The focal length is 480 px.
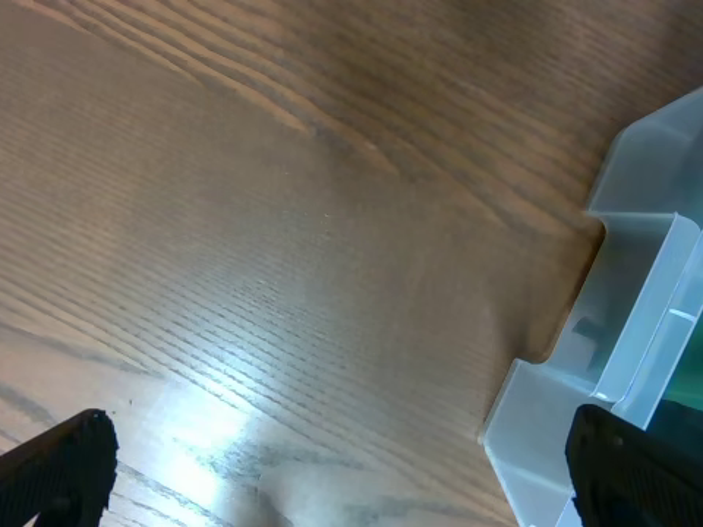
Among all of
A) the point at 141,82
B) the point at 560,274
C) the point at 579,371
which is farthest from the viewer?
the point at 560,274

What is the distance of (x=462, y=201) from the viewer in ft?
1.010

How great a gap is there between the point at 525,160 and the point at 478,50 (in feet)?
0.247

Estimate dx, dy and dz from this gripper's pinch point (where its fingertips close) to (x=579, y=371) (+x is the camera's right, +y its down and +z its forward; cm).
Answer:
(13.0, 2.5, 17.0)

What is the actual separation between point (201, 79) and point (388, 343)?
0.671 feet

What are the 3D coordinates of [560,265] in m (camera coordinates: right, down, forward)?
(0.136, 0.001, 0.316)

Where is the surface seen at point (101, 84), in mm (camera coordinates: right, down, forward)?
(-155, -111, 287)

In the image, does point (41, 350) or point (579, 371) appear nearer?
point (579, 371)

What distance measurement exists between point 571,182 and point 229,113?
8.78 inches

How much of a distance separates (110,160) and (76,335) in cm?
11.4

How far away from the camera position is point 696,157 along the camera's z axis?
0.780 feet

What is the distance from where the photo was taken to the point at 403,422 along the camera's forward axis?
1.035 ft

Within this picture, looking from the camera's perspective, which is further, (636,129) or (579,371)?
(636,129)

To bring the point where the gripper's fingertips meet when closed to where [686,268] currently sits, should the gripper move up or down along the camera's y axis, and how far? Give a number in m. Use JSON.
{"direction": "up", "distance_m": 0.032}

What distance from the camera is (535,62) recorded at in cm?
30.5

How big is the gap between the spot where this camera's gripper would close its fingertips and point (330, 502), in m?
0.254

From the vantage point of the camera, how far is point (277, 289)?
303 millimetres

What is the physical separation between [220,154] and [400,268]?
5.32 inches

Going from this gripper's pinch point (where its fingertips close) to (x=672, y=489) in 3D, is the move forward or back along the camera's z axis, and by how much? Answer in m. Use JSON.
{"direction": "back", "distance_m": 0.029}

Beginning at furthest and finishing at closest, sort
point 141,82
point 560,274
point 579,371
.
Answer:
point 560,274 → point 141,82 → point 579,371

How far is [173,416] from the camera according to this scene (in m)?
0.304

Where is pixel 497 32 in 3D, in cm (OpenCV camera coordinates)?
(9.1, -14.5, 30.2)

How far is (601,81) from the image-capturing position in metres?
0.309

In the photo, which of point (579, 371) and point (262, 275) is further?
point (262, 275)

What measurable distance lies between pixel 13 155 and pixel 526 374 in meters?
0.350

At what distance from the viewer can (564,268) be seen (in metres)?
0.316

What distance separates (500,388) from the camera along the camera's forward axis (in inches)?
12.52
